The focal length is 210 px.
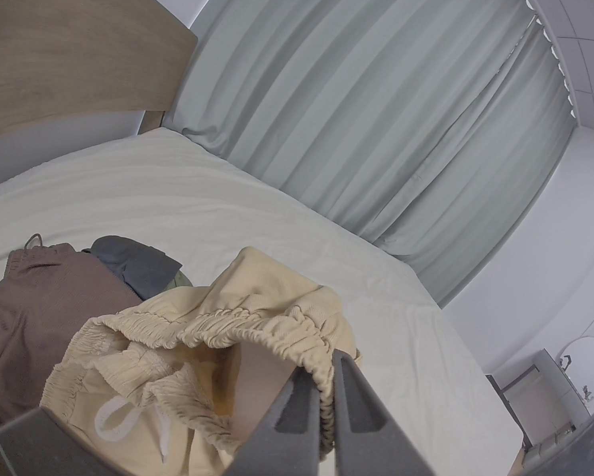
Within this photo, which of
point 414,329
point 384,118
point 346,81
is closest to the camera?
point 414,329

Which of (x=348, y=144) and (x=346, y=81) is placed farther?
(x=348, y=144)

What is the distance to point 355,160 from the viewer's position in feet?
3.680

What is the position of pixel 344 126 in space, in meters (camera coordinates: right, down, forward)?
(0.243, -0.604, 1.018)

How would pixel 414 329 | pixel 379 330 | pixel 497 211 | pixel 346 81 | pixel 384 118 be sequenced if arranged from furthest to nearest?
pixel 497 211 > pixel 384 118 > pixel 346 81 > pixel 414 329 > pixel 379 330

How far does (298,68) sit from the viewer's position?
0.852 metres

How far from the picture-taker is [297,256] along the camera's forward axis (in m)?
0.666

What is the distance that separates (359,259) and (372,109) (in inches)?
31.89

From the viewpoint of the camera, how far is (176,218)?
477mm

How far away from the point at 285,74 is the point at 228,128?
394mm

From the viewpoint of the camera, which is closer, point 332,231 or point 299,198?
point 332,231

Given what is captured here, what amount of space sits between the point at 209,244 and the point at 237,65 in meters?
0.894

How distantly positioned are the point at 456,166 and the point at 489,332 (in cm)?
150.1

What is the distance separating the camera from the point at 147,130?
0.842 meters

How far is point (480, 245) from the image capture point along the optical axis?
142.9cm

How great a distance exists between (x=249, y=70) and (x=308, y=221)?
0.805 metres

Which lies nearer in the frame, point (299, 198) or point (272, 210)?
point (272, 210)

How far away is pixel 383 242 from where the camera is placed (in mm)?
1415

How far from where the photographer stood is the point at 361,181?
119.9cm

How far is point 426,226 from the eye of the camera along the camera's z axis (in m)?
1.329

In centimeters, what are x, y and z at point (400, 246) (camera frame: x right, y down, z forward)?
(76.7, 5.9, 141.0)

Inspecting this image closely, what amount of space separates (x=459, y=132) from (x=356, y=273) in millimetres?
1118

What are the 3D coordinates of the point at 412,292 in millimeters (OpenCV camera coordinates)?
(665, 316, 1054)
